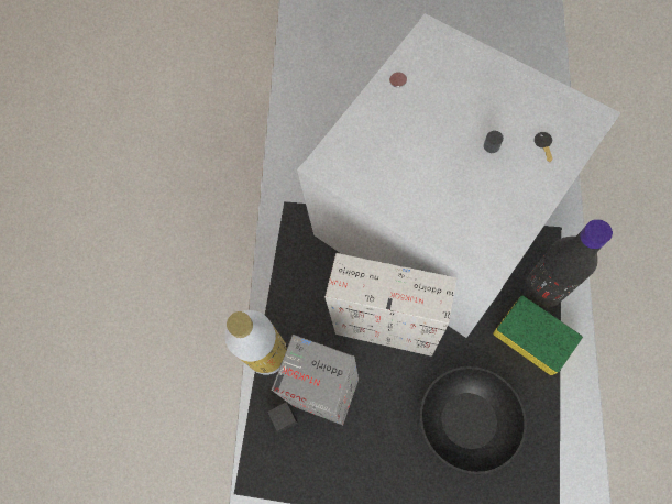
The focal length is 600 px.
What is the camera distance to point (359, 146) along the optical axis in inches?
29.71

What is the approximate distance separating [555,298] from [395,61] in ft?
1.306

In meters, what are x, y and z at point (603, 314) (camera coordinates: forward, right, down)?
(1.509, 0.660, 0.153)

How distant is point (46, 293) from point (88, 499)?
55.6 centimetres

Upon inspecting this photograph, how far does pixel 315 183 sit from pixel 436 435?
1.274 feet

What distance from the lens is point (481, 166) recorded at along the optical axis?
0.735 meters

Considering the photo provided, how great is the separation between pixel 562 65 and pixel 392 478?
2.411 feet

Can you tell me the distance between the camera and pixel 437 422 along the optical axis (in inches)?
33.39

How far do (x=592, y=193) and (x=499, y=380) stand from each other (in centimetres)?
96.1

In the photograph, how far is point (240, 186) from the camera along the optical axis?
1.688 meters

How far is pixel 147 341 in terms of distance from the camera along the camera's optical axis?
155.2 centimetres

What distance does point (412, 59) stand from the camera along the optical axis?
793 mm

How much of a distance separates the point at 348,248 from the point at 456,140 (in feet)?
0.784

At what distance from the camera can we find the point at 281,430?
852mm

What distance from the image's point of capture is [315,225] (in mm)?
908

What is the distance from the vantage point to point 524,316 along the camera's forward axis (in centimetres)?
86.4

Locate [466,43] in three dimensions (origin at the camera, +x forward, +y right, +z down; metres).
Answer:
(0.796, 0.172, -0.275)

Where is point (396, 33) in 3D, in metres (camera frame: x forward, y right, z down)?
(1.086, 0.109, -0.395)
